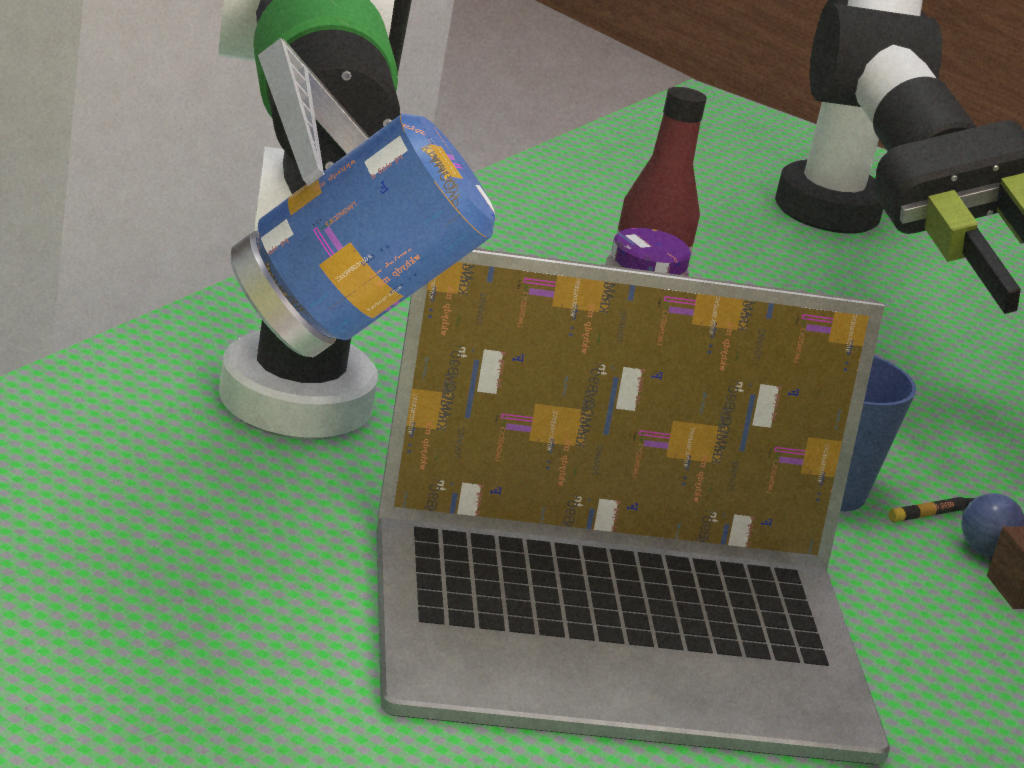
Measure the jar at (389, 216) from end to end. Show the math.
Actual size ≈ 11.8 cm
Edges: (258, 314), (465, 161)
Size in the image = √((465 - 258)² + (314 - 161)²) = 257 px
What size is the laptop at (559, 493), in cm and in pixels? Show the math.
Actual size ≈ 31.0 cm
Edges: (383, 476), (837, 522)
Size in the image = √((837 - 383)² + (522 - 476)²) = 456 px
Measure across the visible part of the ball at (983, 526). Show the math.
Actual size ≈ 4.4 cm
Edges: (967, 542), (1012, 499)
Size in the image = √((1012 - 967)² + (542 - 499)²) = 62 px
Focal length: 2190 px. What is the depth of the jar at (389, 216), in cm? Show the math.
Distance from the camera = focal length × actual size / size in the image = 2190 × 11.8 / 257 = 100.6 cm
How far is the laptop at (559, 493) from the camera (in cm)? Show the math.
Distance from the camera = focal length × actual size / size in the image = 2190 × 31.0 / 456 = 148.9 cm
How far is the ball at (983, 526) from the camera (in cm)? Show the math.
Distance from the camera = focal length × actual size / size in the image = 2190 × 4.4 / 62 = 155.4 cm
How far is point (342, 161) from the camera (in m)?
0.99
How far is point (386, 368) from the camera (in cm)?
167.4
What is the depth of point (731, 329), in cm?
143.9
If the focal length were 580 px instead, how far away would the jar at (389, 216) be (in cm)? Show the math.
Distance from the camera = focal length × actual size / size in the image = 580 × 11.8 / 257 = 26.6 cm
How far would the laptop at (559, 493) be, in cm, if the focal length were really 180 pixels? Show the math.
Distance from the camera = focal length × actual size / size in the image = 180 × 31.0 / 456 = 12.2 cm
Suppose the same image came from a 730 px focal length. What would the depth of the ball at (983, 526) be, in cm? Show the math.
Distance from the camera = focal length × actual size / size in the image = 730 × 4.4 / 62 = 51.8 cm
